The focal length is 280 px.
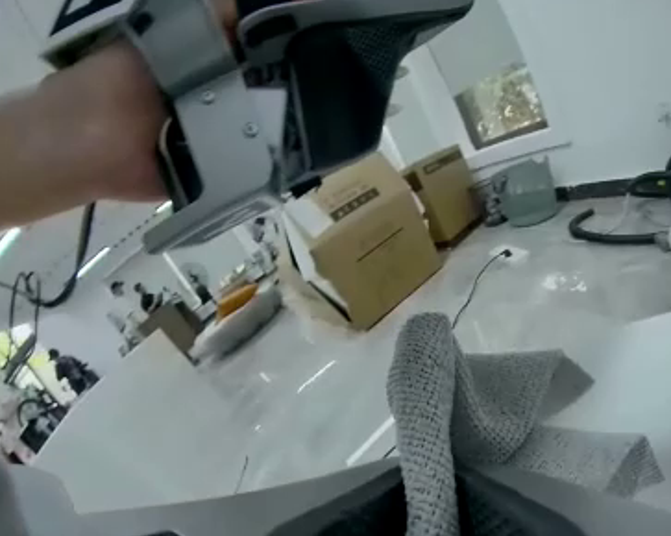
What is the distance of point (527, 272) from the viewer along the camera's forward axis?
0.967 m

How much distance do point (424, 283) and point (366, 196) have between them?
542 millimetres

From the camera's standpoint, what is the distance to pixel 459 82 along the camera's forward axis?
1.946 m

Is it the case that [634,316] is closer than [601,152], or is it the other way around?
[634,316]

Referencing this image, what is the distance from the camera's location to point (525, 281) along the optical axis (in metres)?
0.921

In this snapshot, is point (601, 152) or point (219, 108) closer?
point (219, 108)

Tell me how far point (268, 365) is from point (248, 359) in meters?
0.430

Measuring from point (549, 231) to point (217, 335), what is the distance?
2.690m

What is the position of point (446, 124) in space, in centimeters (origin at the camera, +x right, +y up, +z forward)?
(84.4, 124.1, 215.9)

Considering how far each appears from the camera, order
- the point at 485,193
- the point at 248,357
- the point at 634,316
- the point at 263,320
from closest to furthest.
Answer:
the point at 634,316
the point at 485,193
the point at 248,357
the point at 263,320

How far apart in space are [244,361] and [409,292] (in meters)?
1.395

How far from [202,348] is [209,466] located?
1660mm

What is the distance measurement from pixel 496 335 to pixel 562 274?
1.282 ft

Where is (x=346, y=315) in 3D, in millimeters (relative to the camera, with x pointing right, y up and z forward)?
(48, -225, 1366)

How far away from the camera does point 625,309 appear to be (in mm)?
497

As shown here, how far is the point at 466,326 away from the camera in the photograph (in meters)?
0.903

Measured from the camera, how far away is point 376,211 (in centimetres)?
133.4

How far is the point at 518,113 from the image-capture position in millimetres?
1640

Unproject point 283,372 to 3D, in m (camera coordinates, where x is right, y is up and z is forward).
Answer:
(-0.299, -0.549, 1.504)

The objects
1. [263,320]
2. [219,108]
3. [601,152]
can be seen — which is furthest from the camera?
[263,320]

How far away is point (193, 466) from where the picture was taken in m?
1.208

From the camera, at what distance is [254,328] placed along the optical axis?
2.670 meters

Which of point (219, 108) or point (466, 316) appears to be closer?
point (219, 108)
